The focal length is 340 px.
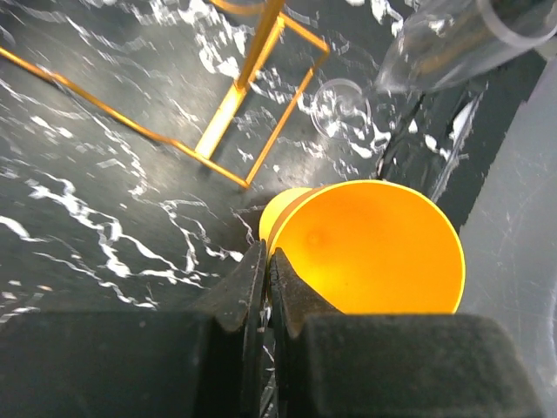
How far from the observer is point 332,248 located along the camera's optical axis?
0.214 metres

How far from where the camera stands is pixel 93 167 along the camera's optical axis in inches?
12.15

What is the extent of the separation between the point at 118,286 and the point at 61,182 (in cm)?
10.7

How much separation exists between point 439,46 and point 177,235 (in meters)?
0.256

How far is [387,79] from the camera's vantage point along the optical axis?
0.256 meters

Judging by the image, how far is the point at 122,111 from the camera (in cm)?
31.3

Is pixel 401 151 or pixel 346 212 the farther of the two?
pixel 401 151

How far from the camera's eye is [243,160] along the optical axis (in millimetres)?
339

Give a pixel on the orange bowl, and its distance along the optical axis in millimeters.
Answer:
(374, 248), 191 millimeters

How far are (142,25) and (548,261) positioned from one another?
0.545m

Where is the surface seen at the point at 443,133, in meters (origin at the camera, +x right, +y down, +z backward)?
(0.199, -0.090, -0.394)

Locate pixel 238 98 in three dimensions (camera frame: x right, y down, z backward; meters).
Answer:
(-0.029, -0.096, -0.291)

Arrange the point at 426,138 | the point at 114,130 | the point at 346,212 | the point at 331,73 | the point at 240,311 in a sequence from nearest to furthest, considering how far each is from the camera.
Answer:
the point at 240,311 < the point at 346,212 < the point at 114,130 < the point at 331,73 < the point at 426,138

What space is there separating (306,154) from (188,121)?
0.123m

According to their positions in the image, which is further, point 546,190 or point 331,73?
point 546,190

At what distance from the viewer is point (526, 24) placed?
0.163m

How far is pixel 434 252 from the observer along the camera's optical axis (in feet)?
0.508

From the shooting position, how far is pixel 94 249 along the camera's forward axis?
0.309 m
